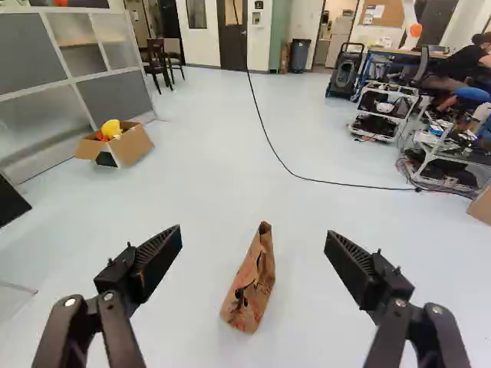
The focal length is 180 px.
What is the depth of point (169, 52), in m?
3.885
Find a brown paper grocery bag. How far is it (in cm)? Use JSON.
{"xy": [249, 310], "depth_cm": 77.4}
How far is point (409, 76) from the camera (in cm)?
343.6
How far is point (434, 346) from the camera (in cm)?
8.3
